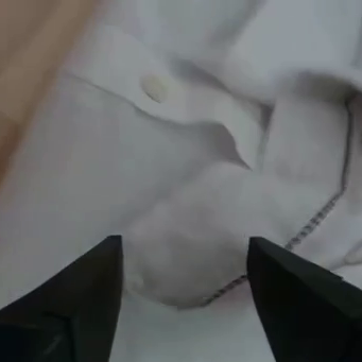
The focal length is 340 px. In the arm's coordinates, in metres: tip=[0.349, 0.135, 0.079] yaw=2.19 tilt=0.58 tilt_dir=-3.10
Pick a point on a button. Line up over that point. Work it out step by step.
Button: pixel (155, 87)
Where the gripper would land: (133, 248)
Gap right in the image ~ 0.002 m
Gap up in the image ~ 0.076 m
Image right, in the arm's axes = (cos(yaw), sin(yaw)) = (cos(2.19), sin(2.19)) = (-0.580, 0.814)
Image up, in the arm's axes = (-sin(yaw), cos(yaw)) = (-0.814, -0.580)
Move = gap right * image right + gap up * image up = 0.002 * (-0.580, 0.814) + 0.076 * (-0.814, -0.580) = (-0.063, -0.042) m
Goal = tip + move = (0.349, 0.135) + (-0.063, -0.042) = (0.286, 0.093) m
Length of the move = sqrt((-0.063)**2 + (-0.042)**2) = 0.076 m
Lined up already (within 0.02 m)? 0.076 >= 0.02, so no
